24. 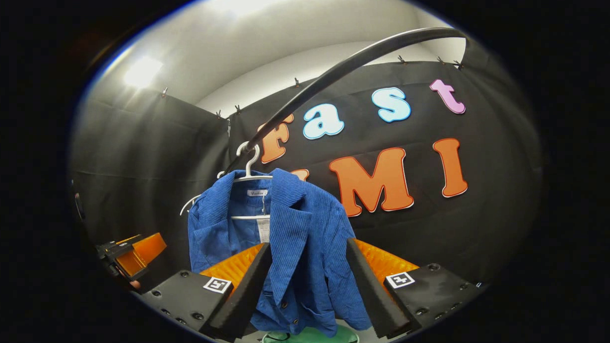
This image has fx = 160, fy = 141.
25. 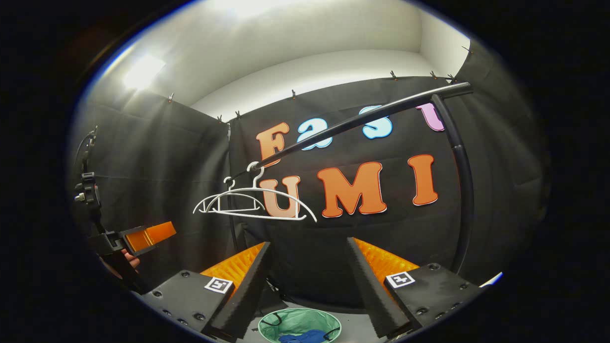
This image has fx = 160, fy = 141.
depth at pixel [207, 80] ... 158.1 cm
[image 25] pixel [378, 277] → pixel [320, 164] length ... 78.6 cm
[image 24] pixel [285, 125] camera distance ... 85.8 cm
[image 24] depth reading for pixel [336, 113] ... 74.0 cm
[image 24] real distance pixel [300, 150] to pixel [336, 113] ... 27.7 cm
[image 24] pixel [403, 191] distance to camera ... 56.3 cm
